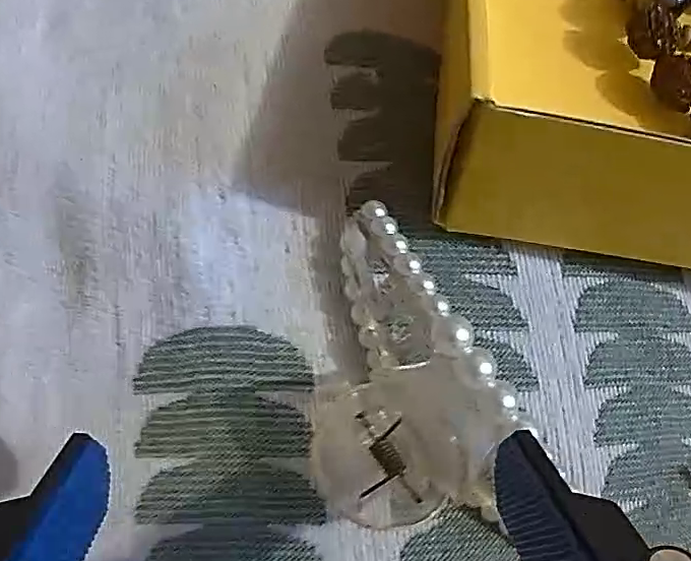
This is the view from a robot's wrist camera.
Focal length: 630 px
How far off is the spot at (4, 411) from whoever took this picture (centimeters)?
15.2
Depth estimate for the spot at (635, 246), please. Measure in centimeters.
16.4
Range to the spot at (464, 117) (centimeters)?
12.9
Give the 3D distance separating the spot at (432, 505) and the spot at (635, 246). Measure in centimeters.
9.1
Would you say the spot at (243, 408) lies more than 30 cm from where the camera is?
no
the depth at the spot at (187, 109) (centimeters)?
18.2
